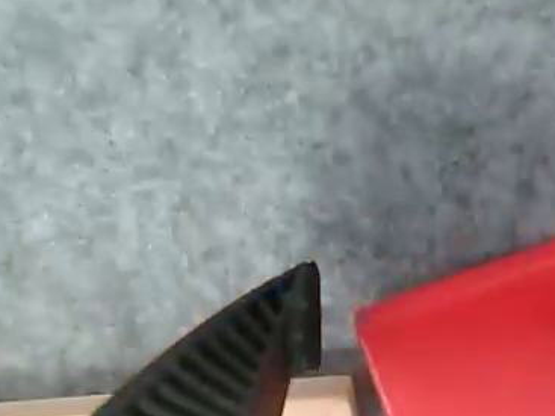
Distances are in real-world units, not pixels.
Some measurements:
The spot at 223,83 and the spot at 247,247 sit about 3.1 centimetres from each other.
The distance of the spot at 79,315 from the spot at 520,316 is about 8.5 centimetres.
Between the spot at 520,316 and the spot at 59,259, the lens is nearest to the spot at 520,316.
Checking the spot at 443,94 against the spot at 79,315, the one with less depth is the spot at 443,94.
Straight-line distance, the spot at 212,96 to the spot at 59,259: 4.5 centimetres.
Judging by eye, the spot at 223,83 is 12.8 centimetres from the camera.
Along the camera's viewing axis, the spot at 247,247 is 13.3 centimetres out.
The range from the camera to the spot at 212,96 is 12.9 centimetres.
